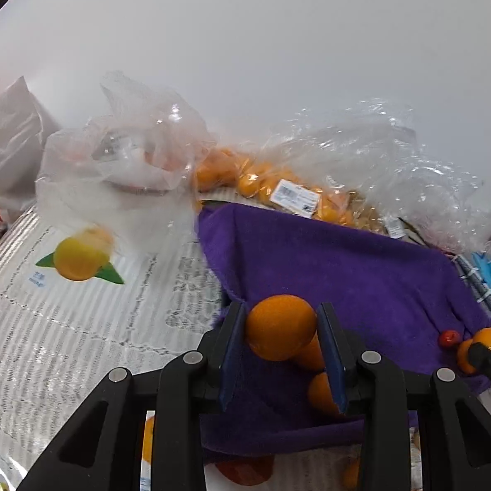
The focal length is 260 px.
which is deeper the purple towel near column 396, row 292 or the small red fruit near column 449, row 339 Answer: The purple towel.
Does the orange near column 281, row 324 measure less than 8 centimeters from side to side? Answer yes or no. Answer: Yes.
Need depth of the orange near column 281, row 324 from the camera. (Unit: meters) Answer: 0.106 meters.
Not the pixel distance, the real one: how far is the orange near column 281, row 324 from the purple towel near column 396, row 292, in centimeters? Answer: 22.1 centimeters.
